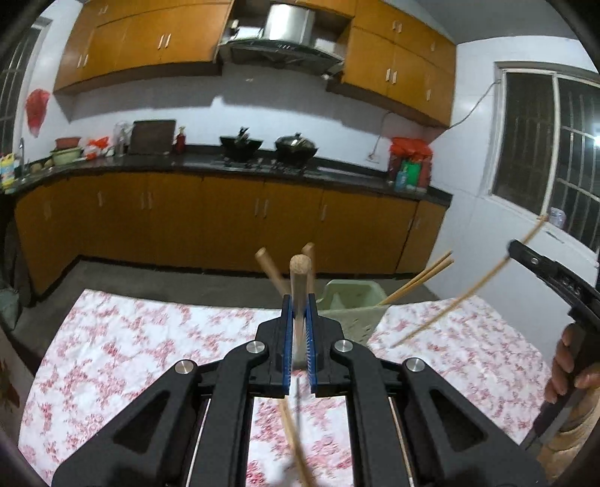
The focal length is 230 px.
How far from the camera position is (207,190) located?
1.312 m

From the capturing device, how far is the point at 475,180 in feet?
4.672

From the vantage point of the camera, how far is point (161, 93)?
1.385 m

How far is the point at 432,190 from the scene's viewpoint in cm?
190.6

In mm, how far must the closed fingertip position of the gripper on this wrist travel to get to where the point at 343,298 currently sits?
255

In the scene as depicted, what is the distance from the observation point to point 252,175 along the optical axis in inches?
52.59

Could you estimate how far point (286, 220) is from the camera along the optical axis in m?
1.507

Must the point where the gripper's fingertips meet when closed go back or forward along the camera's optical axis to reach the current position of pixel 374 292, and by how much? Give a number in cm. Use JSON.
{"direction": "forward", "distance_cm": 23.1}

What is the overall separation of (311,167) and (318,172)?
255 mm

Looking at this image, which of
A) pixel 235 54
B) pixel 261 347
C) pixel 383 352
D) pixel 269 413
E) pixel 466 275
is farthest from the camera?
pixel 466 275

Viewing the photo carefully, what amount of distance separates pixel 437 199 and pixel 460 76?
1300 millimetres

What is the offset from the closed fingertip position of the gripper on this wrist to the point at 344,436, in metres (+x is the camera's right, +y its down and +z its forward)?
(0.065, 0.242, 0.110)

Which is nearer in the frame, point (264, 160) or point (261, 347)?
point (261, 347)

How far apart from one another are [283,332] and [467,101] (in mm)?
2350

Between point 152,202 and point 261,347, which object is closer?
point 261,347

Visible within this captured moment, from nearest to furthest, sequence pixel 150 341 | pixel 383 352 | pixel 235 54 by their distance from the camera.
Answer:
1. pixel 150 341
2. pixel 383 352
3. pixel 235 54

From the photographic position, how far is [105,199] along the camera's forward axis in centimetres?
115.3

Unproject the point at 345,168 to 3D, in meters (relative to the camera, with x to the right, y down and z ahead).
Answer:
(0.423, -0.680, 1.997)

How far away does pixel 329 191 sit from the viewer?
147.8cm

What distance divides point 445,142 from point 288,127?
1474mm

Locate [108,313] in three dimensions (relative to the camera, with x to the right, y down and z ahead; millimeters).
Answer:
(-389, 143, 336)

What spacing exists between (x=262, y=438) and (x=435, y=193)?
88.07 inches

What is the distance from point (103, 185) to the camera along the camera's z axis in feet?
3.638

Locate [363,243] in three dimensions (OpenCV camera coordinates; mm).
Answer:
(485, -1, 1706)

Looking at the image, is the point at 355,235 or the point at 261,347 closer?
the point at 261,347

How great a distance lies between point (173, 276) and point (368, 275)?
60.92 inches

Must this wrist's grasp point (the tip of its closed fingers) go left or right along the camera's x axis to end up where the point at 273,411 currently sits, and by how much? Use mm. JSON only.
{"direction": "left", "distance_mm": 38}
